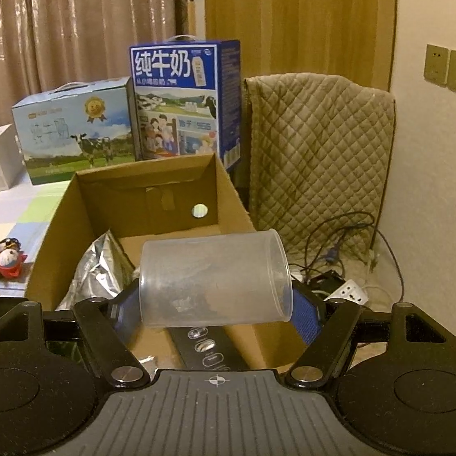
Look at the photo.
Which lies at a shorter distance from the camera: the cardboard box at [73, 127] or the frosted plastic cup at [229, 279]? The frosted plastic cup is nearer.
Need the frosted plastic cup at [229, 279]'s length. Give it in cm. 6 centimeters or so.
what's the real distance the cardboard box at [73, 127] to the frosted plastic cup at [229, 279]
Give it in cm. That's roughly 60 centimeters.
